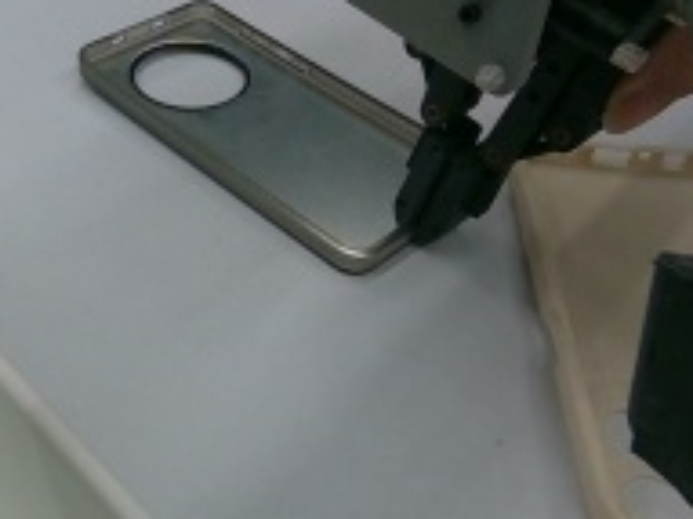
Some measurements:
[INFO] depth order the grey phone case near 259,125 vs the spot at 110,208 - farther: The grey phone case near 259,125.
[INFO] the spot at 560,255 depth from viewpoint: 295 millimeters.
[INFO] the spot at 683,517 camera range: 229 millimeters.
